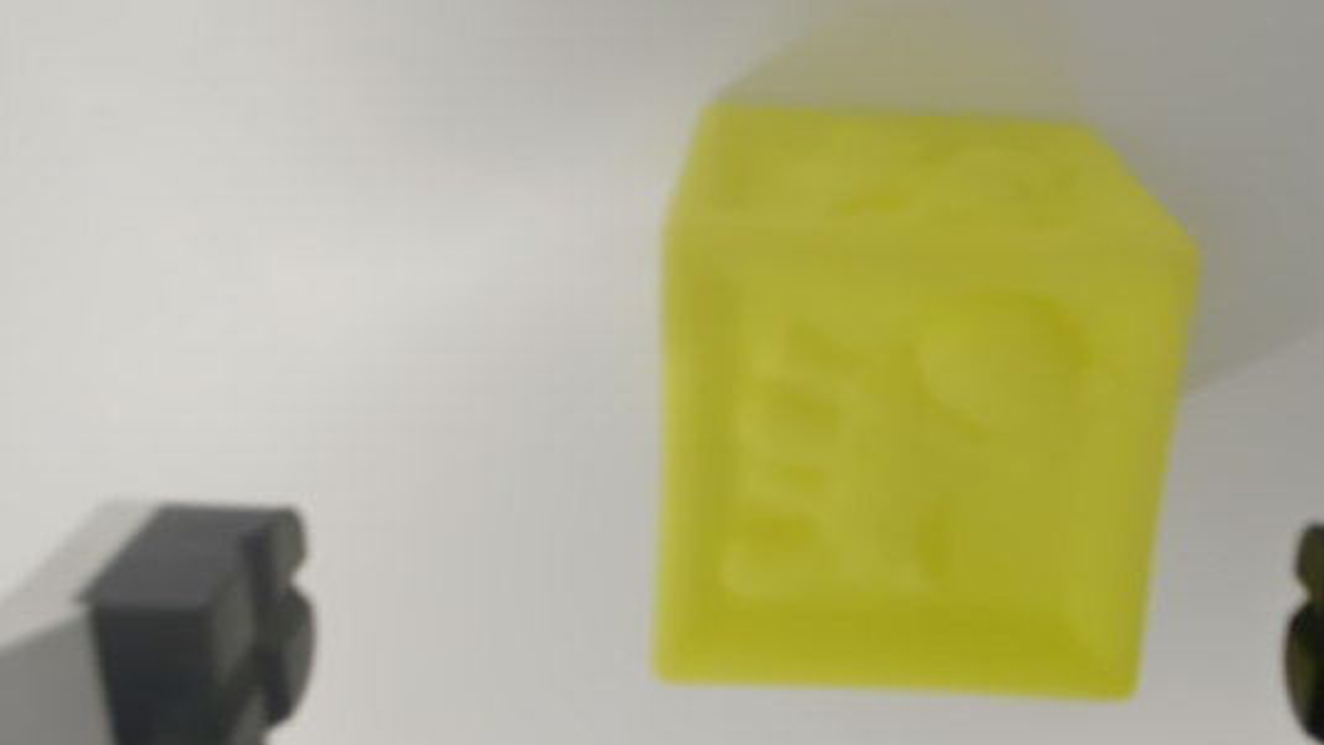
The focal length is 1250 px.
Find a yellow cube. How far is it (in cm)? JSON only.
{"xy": [926, 313], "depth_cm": 12.5}
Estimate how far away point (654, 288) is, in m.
0.181
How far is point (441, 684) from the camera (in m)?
0.200
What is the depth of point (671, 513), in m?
0.131
